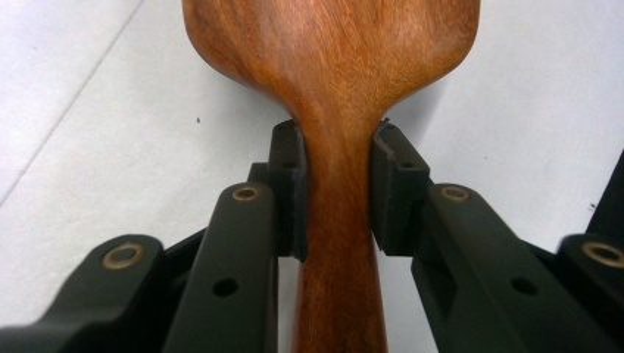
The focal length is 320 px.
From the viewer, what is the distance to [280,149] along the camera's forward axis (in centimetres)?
8.7

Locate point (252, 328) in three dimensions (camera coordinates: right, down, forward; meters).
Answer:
(-0.008, 0.021, 0.045)

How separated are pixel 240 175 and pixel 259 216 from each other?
5.6 centimetres

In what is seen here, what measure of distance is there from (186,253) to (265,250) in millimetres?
23

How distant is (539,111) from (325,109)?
10.9 cm

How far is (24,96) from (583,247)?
6.79 inches

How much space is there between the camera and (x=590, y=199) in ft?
0.443

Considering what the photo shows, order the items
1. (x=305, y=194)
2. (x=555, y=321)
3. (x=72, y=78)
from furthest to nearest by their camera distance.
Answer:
(x=72, y=78) → (x=305, y=194) → (x=555, y=321)

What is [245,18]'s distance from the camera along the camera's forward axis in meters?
0.076

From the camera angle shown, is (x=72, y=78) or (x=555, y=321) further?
(x=72, y=78)

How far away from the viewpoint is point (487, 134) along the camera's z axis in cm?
13.2

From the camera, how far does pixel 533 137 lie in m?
0.134

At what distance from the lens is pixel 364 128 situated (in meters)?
0.083

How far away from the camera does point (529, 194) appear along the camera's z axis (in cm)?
13.2

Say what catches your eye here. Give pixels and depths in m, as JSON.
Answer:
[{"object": "hairbrush", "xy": [331, 59], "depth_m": 0.077}]

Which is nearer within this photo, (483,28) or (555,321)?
(555,321)

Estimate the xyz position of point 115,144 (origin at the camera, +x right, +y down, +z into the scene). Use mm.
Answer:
(-73, -12, 118)

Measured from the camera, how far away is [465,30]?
8.2cm
